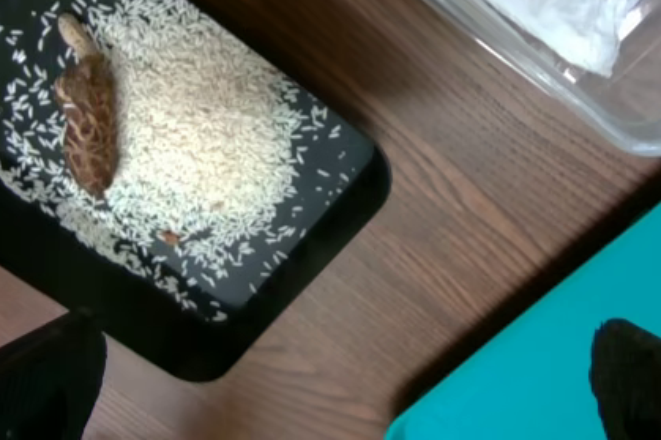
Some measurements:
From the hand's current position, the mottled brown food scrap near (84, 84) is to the left.
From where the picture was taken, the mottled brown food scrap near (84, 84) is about 0.251 meters away.
